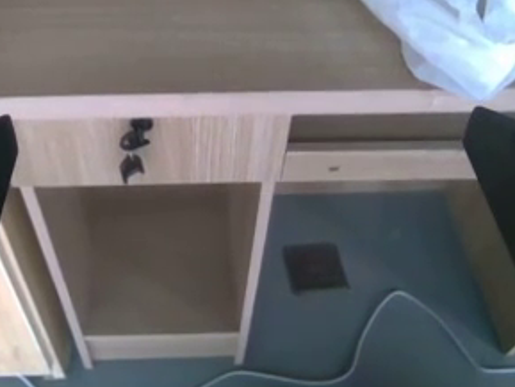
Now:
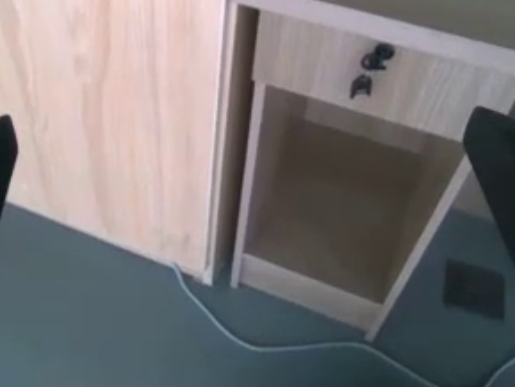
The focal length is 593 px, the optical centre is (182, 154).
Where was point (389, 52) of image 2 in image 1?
[147, 124]
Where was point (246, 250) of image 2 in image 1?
[86, 333]
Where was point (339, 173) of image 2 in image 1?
[156, 207]
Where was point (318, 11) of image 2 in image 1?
[51, 106]
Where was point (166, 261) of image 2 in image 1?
[5, 375]
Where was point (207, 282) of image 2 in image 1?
[59, 376]
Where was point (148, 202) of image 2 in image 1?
out of view
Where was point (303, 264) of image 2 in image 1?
[150, 321]
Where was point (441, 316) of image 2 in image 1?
[295, 309]
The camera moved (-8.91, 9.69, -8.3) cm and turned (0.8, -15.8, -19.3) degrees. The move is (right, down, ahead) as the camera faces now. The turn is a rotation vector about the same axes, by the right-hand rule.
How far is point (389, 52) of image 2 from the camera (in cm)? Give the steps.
Same point in image 1: (147, 124)
Lens distortion: small
Without the rotation = (147, 124) rotated by (-0.8, 15.8, 19.3) degrees = (320, 149)
Disparity in y = 149 - 52 = 97 px
Pixels from centre = 149 - 154 = -5 px
Depth = (focal length × move down - pixels from centre × move ahead) / disparity = (593 × 9.69 - (-5) × (-8.3)) / 97 = (5746.17 - 41.5) / 97 = 5704.67 / 97 = 58.8 cm
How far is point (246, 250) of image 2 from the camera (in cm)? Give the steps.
Same point in image 1: (86, 333)
Lens distortion: small
Without the rotation = (86, 333) rotated by (-0.8, 15.8, 19.3) degrees = (193, 324)
Disparity in y = 324 - 250 = 74 px
Pixels from centre = 324 - 154 = 170 px
Depth = (focal length × move down - pixels from centre × move ahead) / disparity = (593 × 9.69 - 170 × (-8.3)) / 74 = (5746.17 - (-1411)) / 74 = 7157.17 / 74 = 96.7 cm
